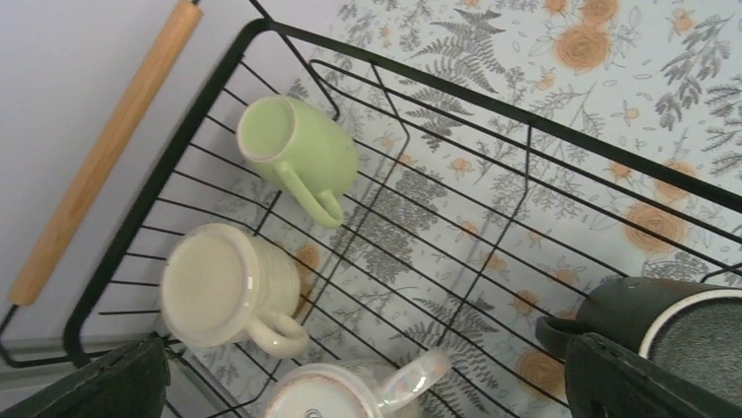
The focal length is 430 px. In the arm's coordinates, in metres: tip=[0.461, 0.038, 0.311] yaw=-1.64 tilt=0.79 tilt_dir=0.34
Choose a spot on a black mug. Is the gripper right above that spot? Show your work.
Black mug: at (694, 326)
Where the gripper would land: (496, 334)
Offset right in the image ≈ 0.103 m
Offset up in the image ≈ 0.006 m
Image right, in the arm's axes = (cos(yaw), sin(yaw)) = (cos(-1.64), sin(-1.64)) = (-0.069, -0.998)
Image up, in the arm's axes = (-sin(yaw), cos(yaw)) = (0.998, -0.069)
Move = offset right · image right + offset up · image up = 0.103 · (-0.069, -0.998) + 0.006 · (0.998, -0.069) = (-0.001, -0.103) m
New position = tip + move = (0.461, 0.038) + (-0.001, -0.103) = (0.460, -0.065) m
Length of the move = √((-0.001)² + (-0.103)²) = 0.103 m
Lined up (within 0.02 m)? 0.103 ≥ 0.02, so no
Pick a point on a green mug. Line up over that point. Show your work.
Green mug: at (297, 148)
Where the gripper would land: (496, 334)
Offset right in the image ≈ -0.127 m
Offset up in the image ≈ 0.144 m
Image right, in the arm's axes = (cos(yaw), sin(yaw)) = (cos(-1.64), sin(-1.64)) = (-0.069, -0.998)
Image up, in the arm's axes = (-sin(yaw), cos(yaw)) = (0.998, -0.069)
Move = offset right · image right + offset up · image up = -0.127 · (-0.069, -0.998) + 0.144 · (0.998, -0.069) = (0.152, 0.117) m
New position = tip + move = (0.461, 0.038) + (0.152, 0.117) = (0.613, 0.155) m
Length of the move = √(0.152² + 0.117²) = 0.192 m
Already lined up (within 0.02 m)? 0.192 ≥ 0.02, so no
